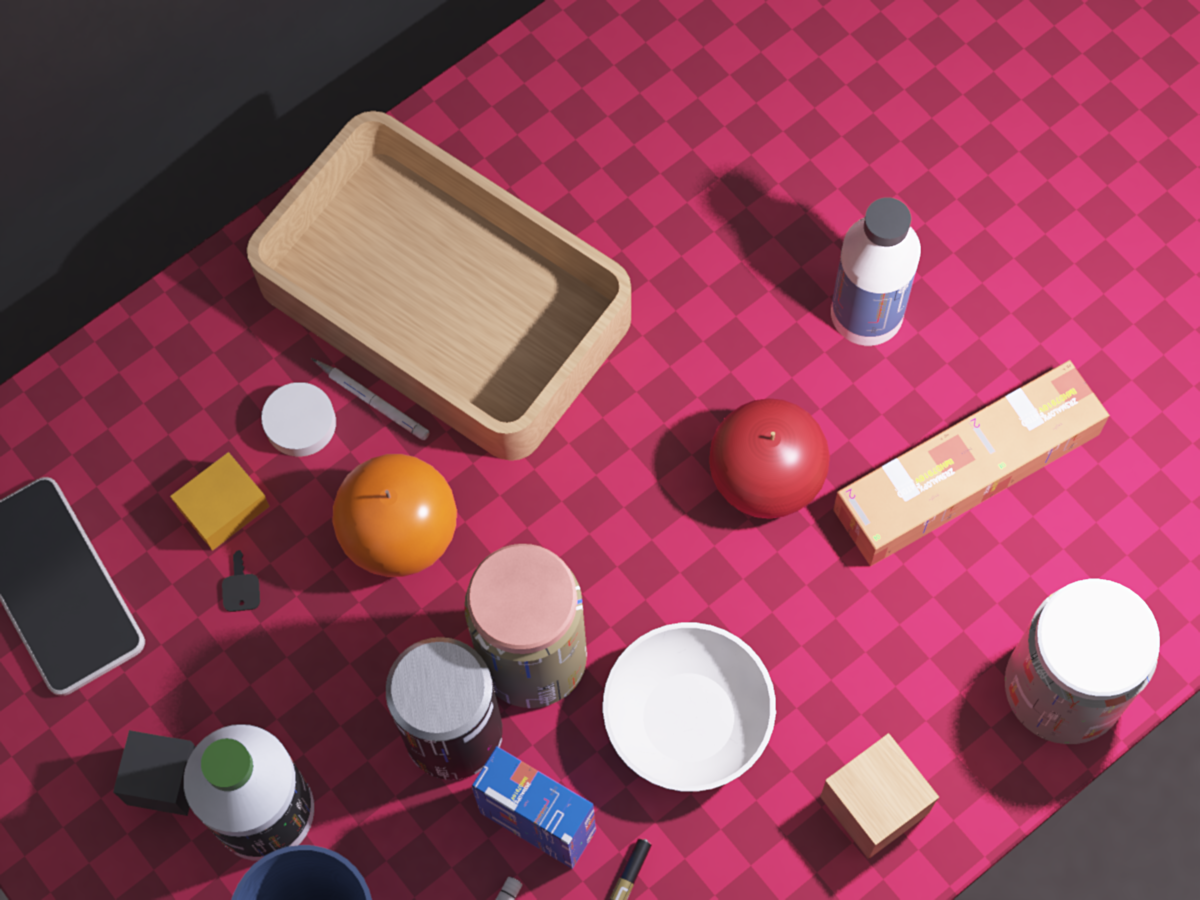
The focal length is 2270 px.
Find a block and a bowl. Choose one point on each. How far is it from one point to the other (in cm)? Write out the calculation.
Block: pixel (878, 796), depth ≈ 144.9 cm
Bowl: pixel (689, 707), depth ≈ 152.0 cm
Offset across the image ≈ 12.8 cm
Depth offset = 152.0 - 144.9 = 7.1 cm
Straight-line distance = √(offset across the image² + depth offset²) = √(12.8² + 7.1²) = 14.6 cm
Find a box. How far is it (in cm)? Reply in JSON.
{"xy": [534, 807], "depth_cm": 141.3}
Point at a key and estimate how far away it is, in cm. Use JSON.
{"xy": [240, 588], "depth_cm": 155.6}
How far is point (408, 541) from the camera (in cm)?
149.9
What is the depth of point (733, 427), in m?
1.522
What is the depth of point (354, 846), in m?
1.496
